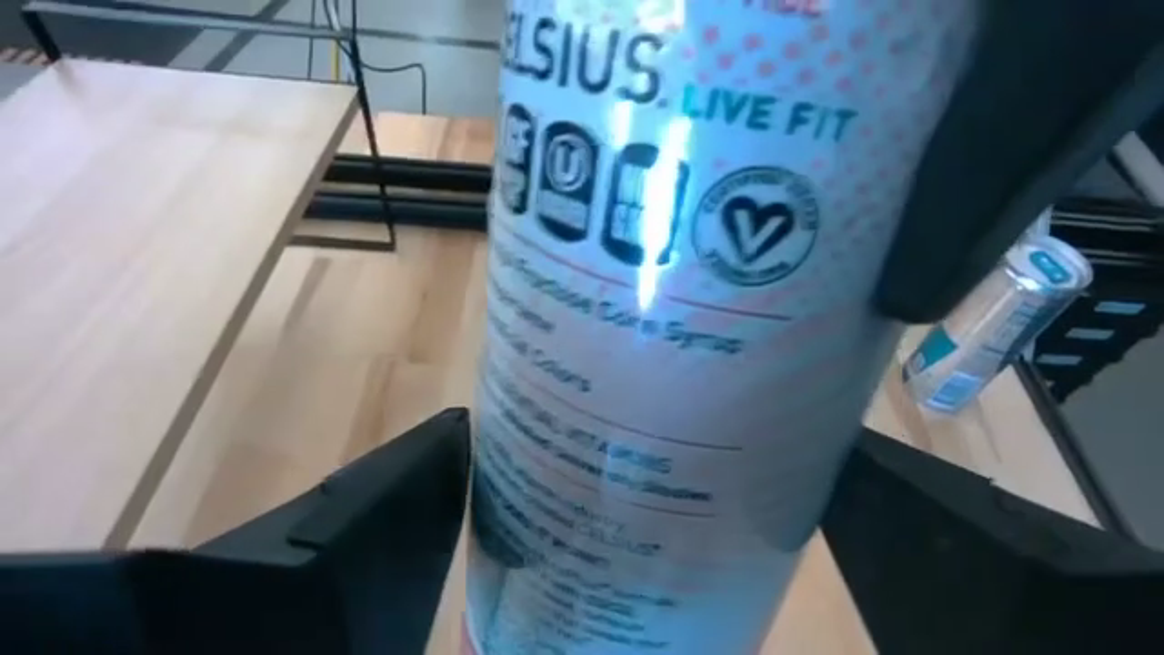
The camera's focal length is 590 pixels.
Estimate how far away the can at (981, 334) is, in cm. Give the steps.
Real size ≈ 14.1 cm
Edge pixels: (916, 400), (1070, 245)
Apparent size = sqrt((1070 - 916)^2 + (400 - 245)^2) = 218 px
Distance = focal length * real size / apparent size = 590 * 14.1 / 218 = 38.2 cm
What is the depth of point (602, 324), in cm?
6.7
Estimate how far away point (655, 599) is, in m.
0.082
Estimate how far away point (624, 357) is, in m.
0.068
